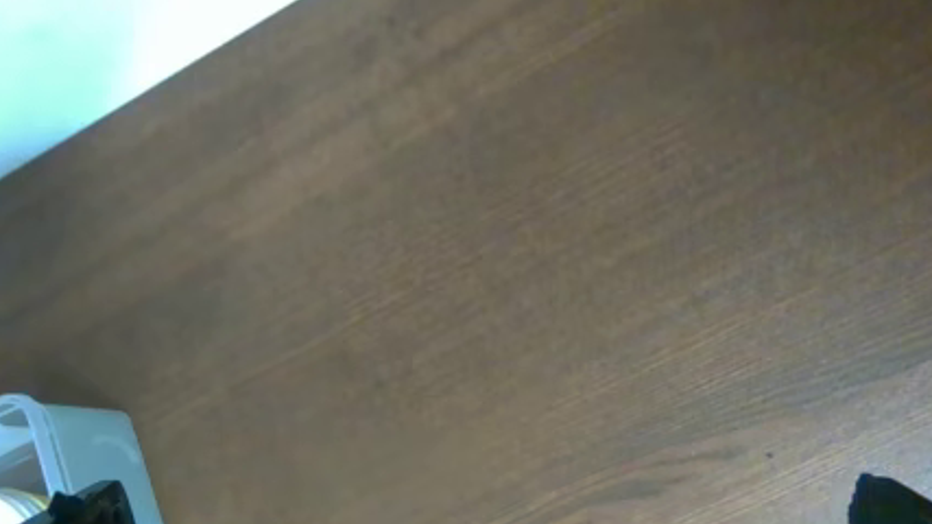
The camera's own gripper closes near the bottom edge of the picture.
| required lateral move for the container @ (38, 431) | Left. |
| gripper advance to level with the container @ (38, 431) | 25 centimetres. |
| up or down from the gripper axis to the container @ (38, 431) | Down. |
